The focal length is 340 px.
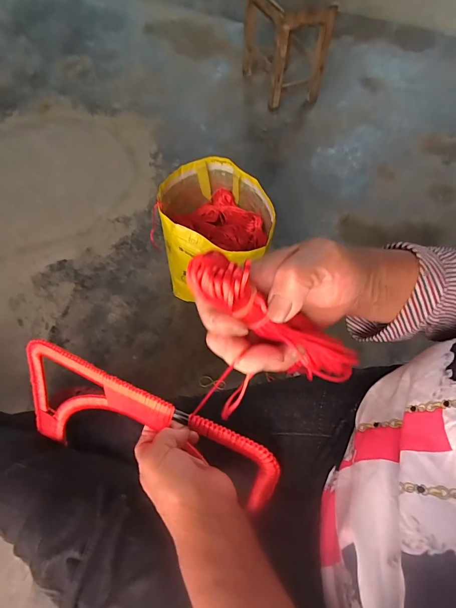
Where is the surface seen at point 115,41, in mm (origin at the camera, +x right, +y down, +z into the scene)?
(-491, -1142, 1469)

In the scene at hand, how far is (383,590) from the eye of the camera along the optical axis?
0.218 meters

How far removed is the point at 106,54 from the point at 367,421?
1674mm

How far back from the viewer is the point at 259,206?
756 mm

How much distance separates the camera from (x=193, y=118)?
1.216m

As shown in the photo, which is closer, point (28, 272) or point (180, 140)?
point (28, 272)

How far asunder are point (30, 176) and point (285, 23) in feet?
2.968

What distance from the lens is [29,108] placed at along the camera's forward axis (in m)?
1.203

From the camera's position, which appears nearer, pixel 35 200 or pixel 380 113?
pixel 35 200

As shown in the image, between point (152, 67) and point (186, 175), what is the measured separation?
856 mm

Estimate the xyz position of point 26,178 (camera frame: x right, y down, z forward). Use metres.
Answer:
(-0.624, -0.389, 1.048)

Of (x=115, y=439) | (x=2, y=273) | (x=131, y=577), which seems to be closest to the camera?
(x=131, y=577)

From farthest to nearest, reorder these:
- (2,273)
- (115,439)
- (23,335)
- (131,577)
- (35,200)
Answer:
(35,200) → (2,273) → (23,335) → (115,439) → (131,577)

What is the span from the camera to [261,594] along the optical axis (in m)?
0.242

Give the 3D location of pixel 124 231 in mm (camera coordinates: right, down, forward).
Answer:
(-297, -208, 965)

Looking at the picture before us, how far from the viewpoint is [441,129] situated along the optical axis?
1.167 metres

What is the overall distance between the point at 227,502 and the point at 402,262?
252 millimetres

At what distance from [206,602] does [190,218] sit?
26.99 inches

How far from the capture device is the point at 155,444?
1.027 ft

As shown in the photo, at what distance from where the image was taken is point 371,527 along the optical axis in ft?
0.787

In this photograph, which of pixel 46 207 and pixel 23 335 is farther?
pixel 46 207

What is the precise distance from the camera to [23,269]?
89.9 centimetres

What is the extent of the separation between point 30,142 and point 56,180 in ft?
0.638
